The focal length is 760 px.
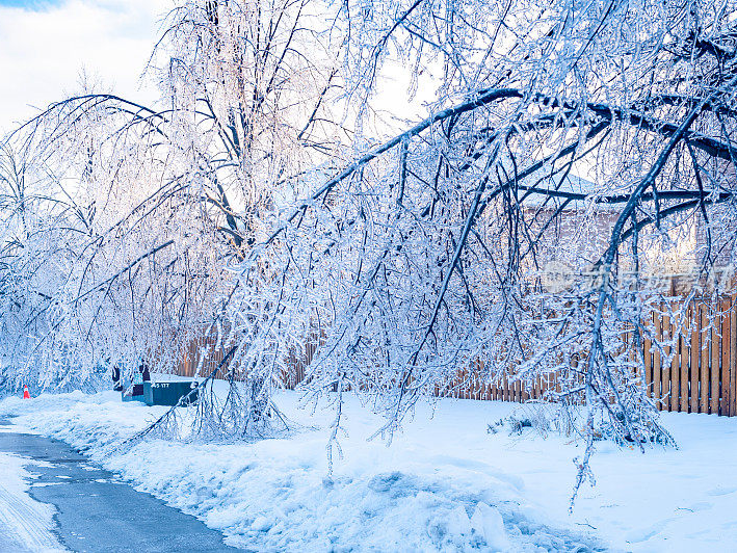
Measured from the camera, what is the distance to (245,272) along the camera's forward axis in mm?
4686

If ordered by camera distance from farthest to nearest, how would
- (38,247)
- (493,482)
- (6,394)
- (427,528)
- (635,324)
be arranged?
(6,394) > (38,247) > (493,482) > (427,528) > (635,324)

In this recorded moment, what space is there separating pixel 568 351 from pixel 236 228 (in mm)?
7447

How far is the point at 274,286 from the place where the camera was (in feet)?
15.0

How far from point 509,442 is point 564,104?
5.84 m

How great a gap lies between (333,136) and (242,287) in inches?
227

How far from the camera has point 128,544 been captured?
570 cm

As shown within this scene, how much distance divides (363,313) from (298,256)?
0.52 metres

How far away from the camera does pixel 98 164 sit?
9.76 meters

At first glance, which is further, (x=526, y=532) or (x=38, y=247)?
(x=38, y=247)

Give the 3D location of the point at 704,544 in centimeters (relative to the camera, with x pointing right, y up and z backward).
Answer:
(215, -171, -492)

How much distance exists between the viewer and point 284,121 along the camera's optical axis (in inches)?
376

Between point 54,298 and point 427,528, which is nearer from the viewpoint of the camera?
point 427,528

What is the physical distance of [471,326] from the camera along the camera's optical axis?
4.45 meters

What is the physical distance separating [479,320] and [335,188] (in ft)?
4.09

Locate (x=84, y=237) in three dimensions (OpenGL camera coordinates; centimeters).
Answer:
(-413, 57, -1106)

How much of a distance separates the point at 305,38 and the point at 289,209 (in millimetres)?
6126

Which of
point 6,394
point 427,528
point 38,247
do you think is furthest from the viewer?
point 6,394

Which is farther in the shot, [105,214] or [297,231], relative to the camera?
[105,214]

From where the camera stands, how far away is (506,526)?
5.57 metres

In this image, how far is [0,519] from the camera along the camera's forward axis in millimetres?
6429

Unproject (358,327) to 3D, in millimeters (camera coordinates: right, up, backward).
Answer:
(-59, -292, -4336)

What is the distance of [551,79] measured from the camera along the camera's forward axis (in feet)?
11.5
